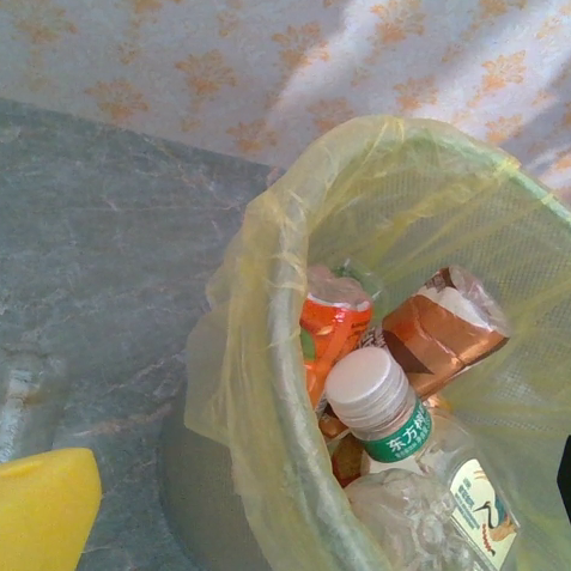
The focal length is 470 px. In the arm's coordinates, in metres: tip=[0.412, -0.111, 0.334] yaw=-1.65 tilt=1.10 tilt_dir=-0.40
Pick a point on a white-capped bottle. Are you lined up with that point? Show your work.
White-capped bottle: pixel (372, 398)
Spot straight below the gripper: (91, 541)
Gap right in the image ≈ 0.082 m
Gap up in the image ≈ 0.054 m
Image right, in the arm's axes = (cos(yaw), sin(yaw)) = (cos(-1.65), sin(-1.65)) = (-0.079, -0.997)
Image up, in the arm's axes = (-sin(yaw), cos(yaw)) = (0.997, -0.079)
Move = gap right × image right + gap up × image up = 0.082 × (-0.079, -0.997) + 0.054 × (0.997, -0.079) = (0.047, -0.086) m
New position = tip + move = (0.412, -0.111) + (0.047, -0.086) = (0.459, -0.197) m
Distance to move = √(0.047² + (-0.086)²) = 0.098 m
Lined up (within 0.02 m)? 0.098 ≥ 0.02, so no
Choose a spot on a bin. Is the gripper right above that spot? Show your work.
Bin: pixel (407, 199)
Spot straight below the gripper: (91, 541)
Gap right in the image ≈ 0.103 m
Gap up in the image ≈ 0.175 m
Image right, in the arm's axes = (cos(yaw), sin(yaw)) = (cos(-1.65), sin(-1.65)) = (-0.079, -0.997)
Image up, in the arm's axes = (-sin(yaw), cos(yaw)) = (0.997, -0.079)
Move = gap right × image right + gap up × image up = 0.103 × (-0.079, -0.997) + 0.175 × (0.997, -0.079) = (0.166, -0.117) m
New position = tip + move = (0.412, -0.111) + (0.166, -0.117) = (0.578, -0.228) m
Distance to move = √(0.166² + (-0.117)²) = 0.203 m
Lined up (within 0.02 m)? 0.203 ≥ 0.02, so no
